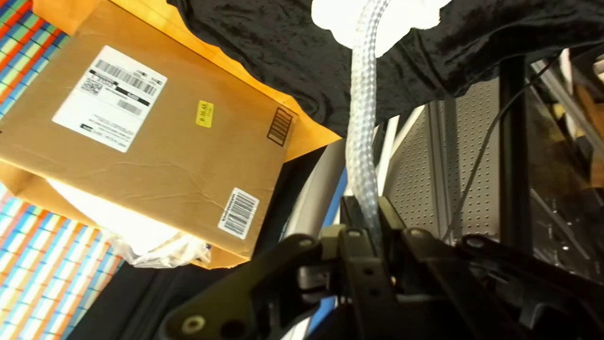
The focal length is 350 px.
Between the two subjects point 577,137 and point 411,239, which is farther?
point 577,137

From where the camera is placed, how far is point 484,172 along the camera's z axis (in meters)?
1.11

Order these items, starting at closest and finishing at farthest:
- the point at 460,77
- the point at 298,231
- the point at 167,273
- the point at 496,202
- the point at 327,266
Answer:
1. the point at 327,266
2. the point at 460,77
3. the point at 167,273
4. the point at 496,202
5. the point at 298,231

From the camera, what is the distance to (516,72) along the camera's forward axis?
16.45 inches

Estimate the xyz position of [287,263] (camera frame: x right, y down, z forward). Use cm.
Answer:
(-0.5, 2.9, 10.9)

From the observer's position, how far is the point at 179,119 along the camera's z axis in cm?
58.6

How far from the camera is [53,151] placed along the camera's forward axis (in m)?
0.48

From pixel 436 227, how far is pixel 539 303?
987 millimetres

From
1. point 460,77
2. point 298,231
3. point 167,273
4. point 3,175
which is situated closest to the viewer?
point 460,77

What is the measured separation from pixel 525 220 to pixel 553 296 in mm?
262

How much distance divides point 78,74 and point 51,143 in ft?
0.38

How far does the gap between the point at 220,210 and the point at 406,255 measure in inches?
19.04

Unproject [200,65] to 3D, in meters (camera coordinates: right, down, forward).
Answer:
(-0.191, -0.197, 0.642)

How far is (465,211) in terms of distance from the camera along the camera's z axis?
3.590 ft

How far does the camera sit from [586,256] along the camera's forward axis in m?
1.25

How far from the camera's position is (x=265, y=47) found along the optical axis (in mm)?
585

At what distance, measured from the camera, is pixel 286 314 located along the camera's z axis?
0.12m

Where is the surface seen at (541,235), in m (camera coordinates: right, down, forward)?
(0.728, 0.196, 1.058)

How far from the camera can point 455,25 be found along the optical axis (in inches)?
17.85

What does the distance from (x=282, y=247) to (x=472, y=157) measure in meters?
1.23

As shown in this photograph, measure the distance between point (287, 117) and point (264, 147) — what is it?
9.2cm

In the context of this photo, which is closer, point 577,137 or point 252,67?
point 252,67

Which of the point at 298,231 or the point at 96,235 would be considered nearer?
the point at 96,235
